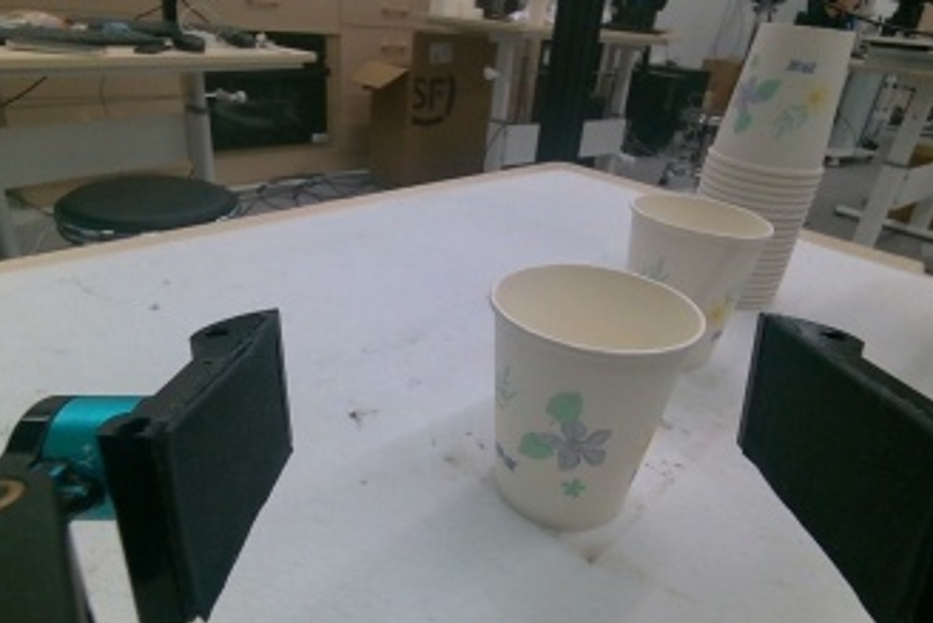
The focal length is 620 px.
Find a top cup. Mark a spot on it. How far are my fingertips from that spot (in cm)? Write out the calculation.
Where the fingertips would meet: at (513, 381), depth ≈ 11.4 cm
Top cup: at (777, 126), depth ≈ 37.2 cm
Ahead = object depth - fingertip depth = 37.2 - 11.4 = 25.8 cm
Right of the fingertips ≈ 18.3 cm
Down from the fingertips ≈ -13.8 cm
Distance = √(ahead² + right² + down²) = √(25.8² + 18.3² + (-13.8)²) = 34.5 cm
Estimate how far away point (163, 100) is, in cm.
198.0
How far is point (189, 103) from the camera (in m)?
1.839
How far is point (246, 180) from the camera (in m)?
2.649
